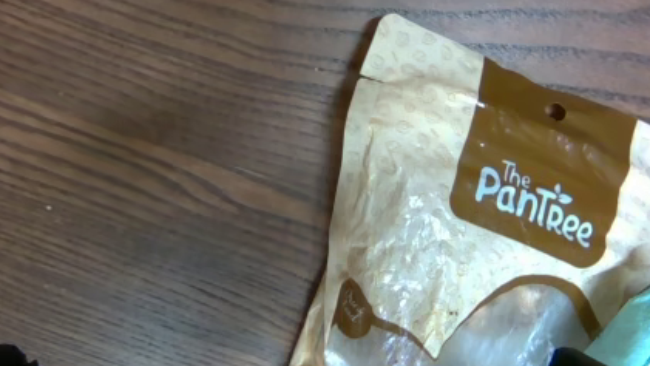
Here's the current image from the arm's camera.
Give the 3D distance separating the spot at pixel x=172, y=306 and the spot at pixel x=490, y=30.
I'd say 178 mm.
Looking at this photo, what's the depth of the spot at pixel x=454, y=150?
The camera is 185 mm from the spot at pixel x=454, y=150.
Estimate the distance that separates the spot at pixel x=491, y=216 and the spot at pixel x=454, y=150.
That's roughly 28 mm.
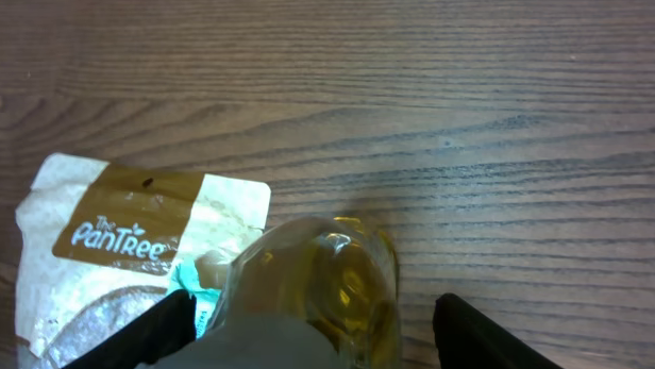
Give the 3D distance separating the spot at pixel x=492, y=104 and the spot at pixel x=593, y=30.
I'd say 65 mm.
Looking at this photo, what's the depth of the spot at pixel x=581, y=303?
The camera is 171 mm from the spot at pixel x=581, y=303.
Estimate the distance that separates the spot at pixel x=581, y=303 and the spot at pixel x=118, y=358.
That's roughly 200 mm.
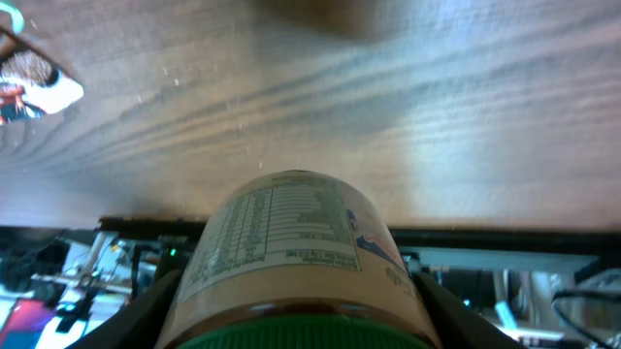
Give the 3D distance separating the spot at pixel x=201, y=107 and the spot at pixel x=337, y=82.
I'd say 77 mm.
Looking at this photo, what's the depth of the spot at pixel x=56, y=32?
The camera is 136 mm from the spot at pixel x=56, y=32.
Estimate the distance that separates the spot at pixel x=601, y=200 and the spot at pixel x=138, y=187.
That's roughly 353 mm.
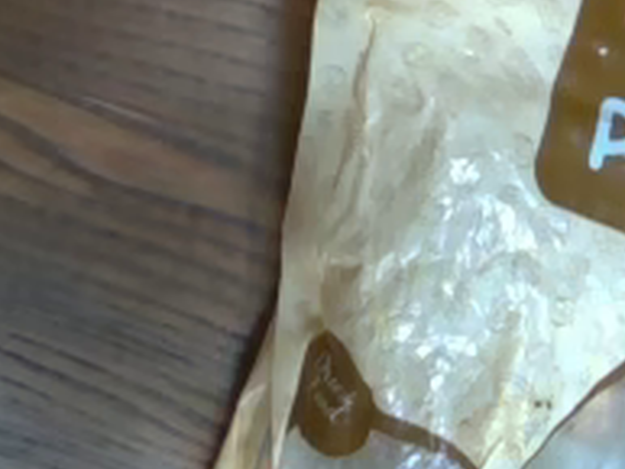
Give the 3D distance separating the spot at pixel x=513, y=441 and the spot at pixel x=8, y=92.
I'd say 116 mm.
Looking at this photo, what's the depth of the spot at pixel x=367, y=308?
The camera is 187 mm from the spot at pixel x=367, y=308.
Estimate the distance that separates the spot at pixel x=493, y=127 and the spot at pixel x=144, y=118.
That's roughly 70 mm.
